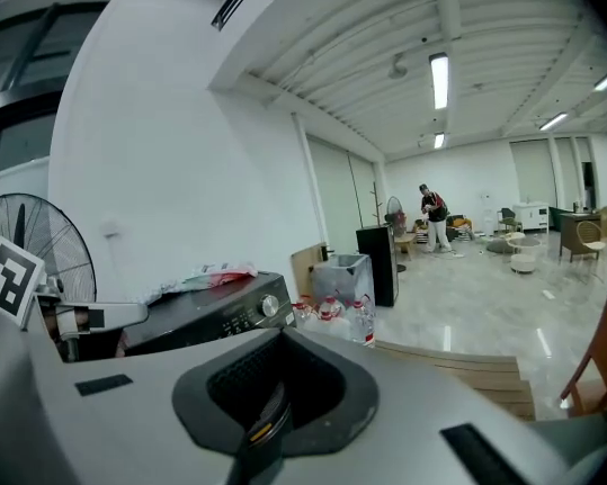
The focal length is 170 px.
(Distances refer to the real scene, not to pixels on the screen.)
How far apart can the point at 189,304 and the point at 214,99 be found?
1.599 m

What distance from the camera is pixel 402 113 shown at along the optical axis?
7.785ft

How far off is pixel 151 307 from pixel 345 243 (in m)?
2.623

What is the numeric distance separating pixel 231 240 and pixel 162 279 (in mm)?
536

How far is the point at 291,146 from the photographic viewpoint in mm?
1746

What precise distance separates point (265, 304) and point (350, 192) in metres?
3.068

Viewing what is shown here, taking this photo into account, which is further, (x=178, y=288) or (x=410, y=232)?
(x=410, y=232)

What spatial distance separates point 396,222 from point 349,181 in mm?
1249

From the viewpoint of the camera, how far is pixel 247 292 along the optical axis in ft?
1.464

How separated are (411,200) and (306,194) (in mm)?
3990

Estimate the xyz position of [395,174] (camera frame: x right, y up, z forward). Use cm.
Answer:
(270.1, 193.8, 454.7)

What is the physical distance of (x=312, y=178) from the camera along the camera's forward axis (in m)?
1.935

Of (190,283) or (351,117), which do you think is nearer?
(190,283)

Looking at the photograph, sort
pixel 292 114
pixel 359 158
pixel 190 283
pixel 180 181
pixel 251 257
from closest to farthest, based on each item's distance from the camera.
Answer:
pixel 190 283 → pixel 180 181 → pixel 251 257 → pixel 292 114 → pixel 359 158

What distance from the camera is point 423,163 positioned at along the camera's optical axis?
407.2cm

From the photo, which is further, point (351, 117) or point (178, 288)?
point (351, 117)

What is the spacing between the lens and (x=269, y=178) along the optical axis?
4.859 ft

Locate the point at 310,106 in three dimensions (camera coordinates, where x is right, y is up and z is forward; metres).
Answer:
(0.135, 1.813, 1.938)

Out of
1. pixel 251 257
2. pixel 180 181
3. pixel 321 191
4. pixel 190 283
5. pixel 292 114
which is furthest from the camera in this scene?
pixel 321 191

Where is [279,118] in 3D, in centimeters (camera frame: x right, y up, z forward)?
(-23.1, 138.9, 165.5)

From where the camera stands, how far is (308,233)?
72.24 inches

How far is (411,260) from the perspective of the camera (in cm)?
344.0

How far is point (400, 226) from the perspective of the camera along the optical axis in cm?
345.3
